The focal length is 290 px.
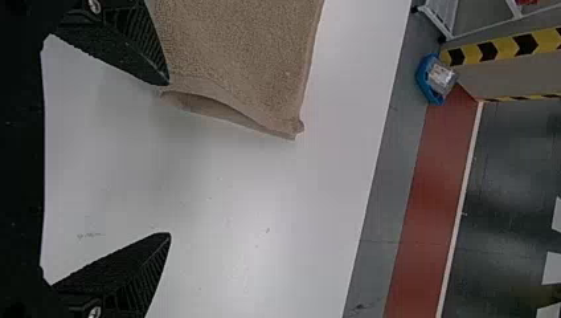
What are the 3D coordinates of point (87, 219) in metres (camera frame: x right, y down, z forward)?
(-0.145, 0.045, 0.210)

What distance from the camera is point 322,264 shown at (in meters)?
0.364

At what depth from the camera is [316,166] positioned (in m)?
0.344

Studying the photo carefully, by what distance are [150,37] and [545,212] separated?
610.5 centimetres

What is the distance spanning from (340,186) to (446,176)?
2.304 metres

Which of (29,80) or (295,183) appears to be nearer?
(29,80)

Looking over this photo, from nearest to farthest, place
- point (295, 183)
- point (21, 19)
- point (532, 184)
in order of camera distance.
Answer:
1. point (21, 19)
2. point (295, 183)
3. point (532, 184)

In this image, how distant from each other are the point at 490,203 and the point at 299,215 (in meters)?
3.436

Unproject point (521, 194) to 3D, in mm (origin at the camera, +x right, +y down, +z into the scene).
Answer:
(3040, 465, 3647)

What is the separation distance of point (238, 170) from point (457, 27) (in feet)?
7.669

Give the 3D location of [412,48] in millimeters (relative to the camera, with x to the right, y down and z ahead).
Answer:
(831, -713, 1863)

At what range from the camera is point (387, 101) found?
41.4 centimetres

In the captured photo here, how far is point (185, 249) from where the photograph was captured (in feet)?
0.843

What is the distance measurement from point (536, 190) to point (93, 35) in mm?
5381

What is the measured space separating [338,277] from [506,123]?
11.756ft

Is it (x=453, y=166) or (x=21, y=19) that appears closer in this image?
(x=21, y=19)

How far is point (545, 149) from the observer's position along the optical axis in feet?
13.567

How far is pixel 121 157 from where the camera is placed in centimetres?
22.0

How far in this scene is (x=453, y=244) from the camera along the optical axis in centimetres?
250.0

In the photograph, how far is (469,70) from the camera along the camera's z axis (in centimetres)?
208.2

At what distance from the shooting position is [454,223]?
247.8cm

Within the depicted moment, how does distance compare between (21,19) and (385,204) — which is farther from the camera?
(385,204)

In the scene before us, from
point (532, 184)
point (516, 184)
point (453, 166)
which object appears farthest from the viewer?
point (532, 184)
